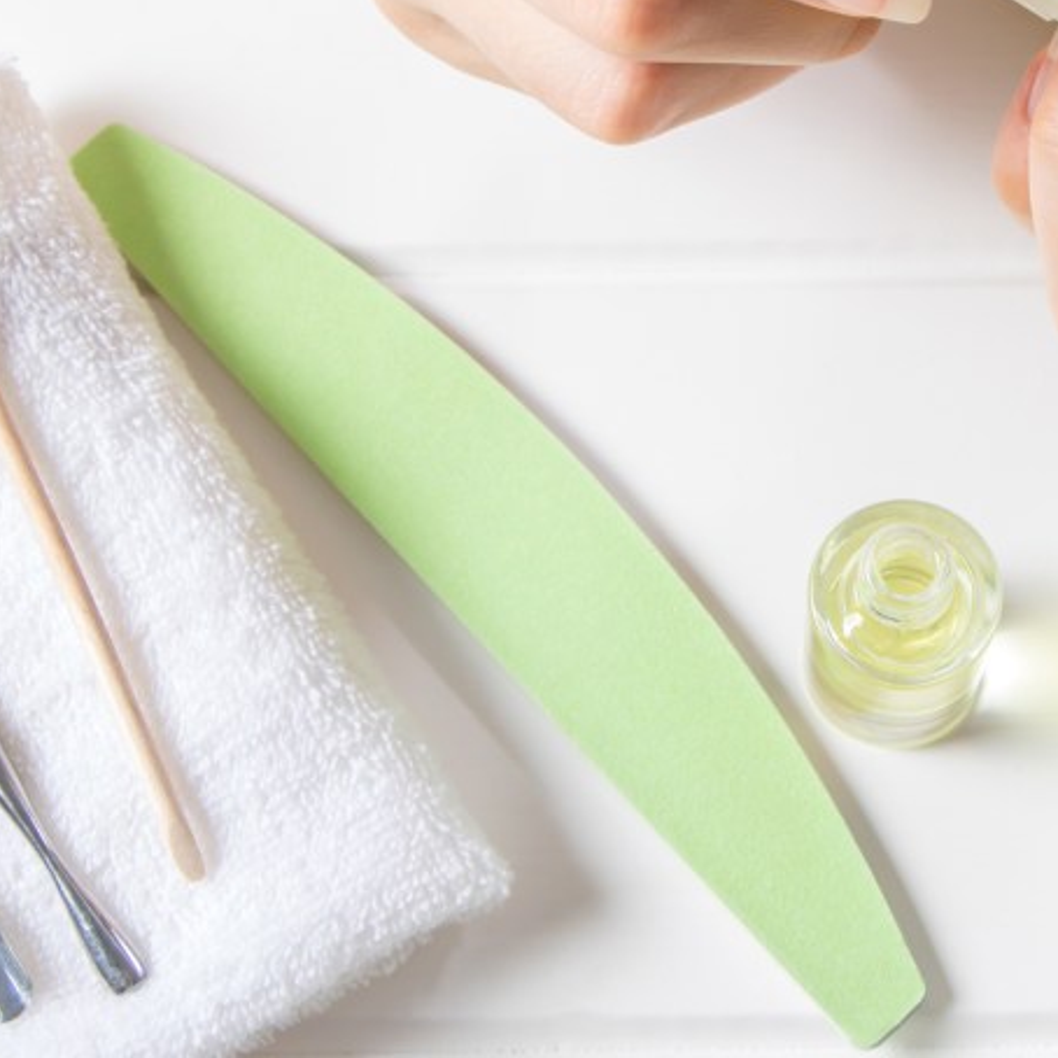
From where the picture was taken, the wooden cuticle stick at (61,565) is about 0.403 m away.
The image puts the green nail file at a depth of 0.414 m.
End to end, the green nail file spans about 0.186 m.
